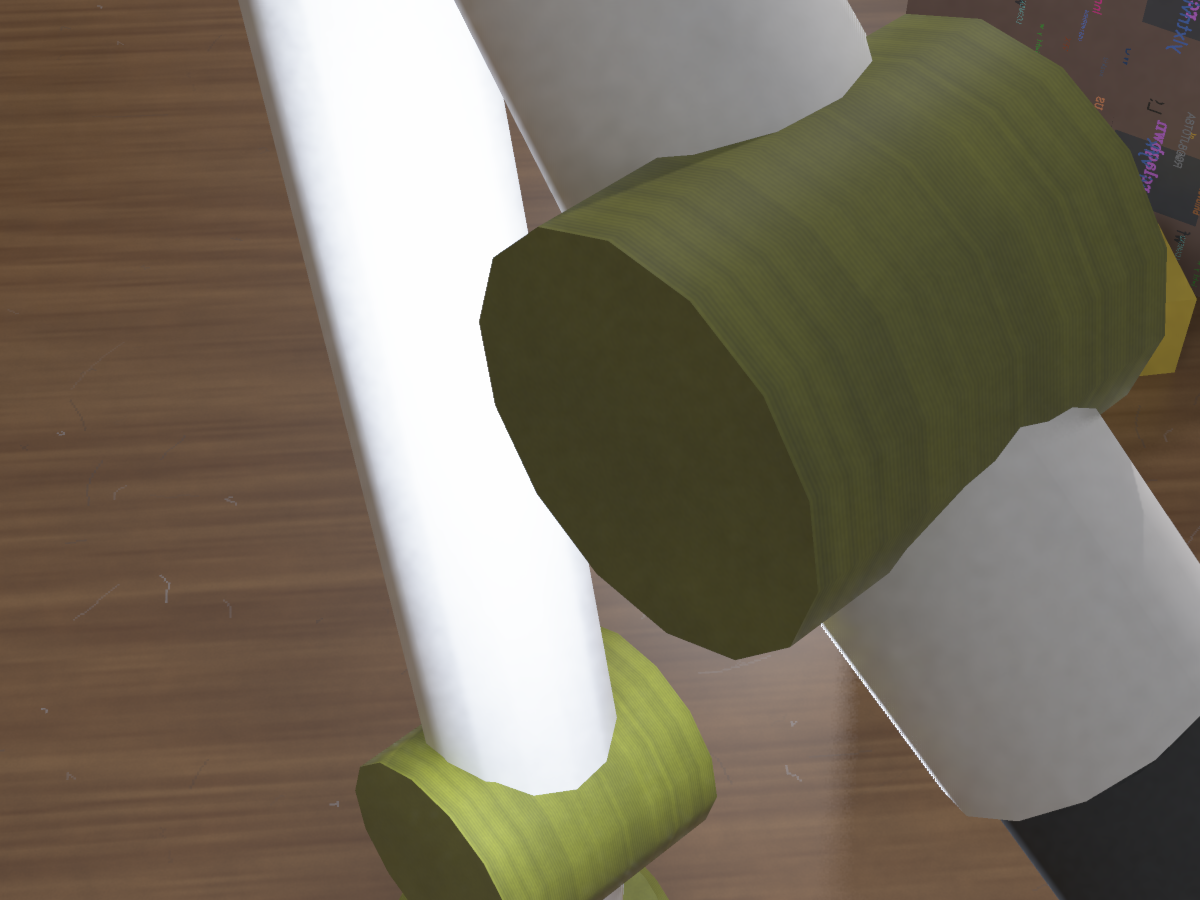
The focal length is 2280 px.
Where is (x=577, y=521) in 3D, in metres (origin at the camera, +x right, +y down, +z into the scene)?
(-0.003, 0.010, 0.322)

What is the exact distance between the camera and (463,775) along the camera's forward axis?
0.564 m

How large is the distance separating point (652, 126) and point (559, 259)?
24 millimetres

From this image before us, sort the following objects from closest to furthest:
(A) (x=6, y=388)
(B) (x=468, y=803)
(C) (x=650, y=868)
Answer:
(B) (x=468, y=803) < (C) (x=650, y=868) < (A) (x=6, y=388)

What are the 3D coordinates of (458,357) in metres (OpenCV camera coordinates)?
(-0.030, -0.020, 0.489)

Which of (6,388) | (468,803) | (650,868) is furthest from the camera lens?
(6,388)

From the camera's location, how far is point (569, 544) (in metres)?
0.536

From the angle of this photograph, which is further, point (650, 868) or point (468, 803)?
point (650, 868)

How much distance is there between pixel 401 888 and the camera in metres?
0.609

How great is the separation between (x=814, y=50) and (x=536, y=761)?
0.291 metres

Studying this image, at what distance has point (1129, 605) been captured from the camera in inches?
12.12

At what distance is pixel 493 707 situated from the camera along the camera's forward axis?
54.8 cm

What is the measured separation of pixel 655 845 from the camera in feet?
1.934

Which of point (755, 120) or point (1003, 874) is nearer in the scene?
point (755, 120)

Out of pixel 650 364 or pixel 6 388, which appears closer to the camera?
pixel 650 364

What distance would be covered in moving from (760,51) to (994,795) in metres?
0.108

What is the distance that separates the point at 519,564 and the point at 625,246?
0.827 feet

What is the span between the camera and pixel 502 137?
47.7cm

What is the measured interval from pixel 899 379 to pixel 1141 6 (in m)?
0.584

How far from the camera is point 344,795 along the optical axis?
2.378 feet

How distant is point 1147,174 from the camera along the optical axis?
0.869 m

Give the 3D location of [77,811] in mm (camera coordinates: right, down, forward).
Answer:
(-164, 114, 718)

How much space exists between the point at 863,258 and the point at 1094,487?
0.051m
